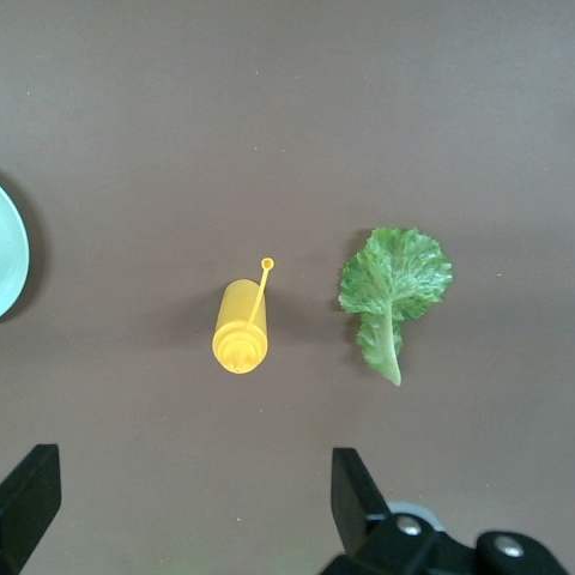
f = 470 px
> Which direction, right or left as seen by the camera, moves the yellow squeeze bottle at x=240, y=344 horizontally farther from the green lettuce leaf?
left
> Splitting the photo into two halves along a vertical line through the gripper, is the green lettuce leaf missing from the right or left part?
left
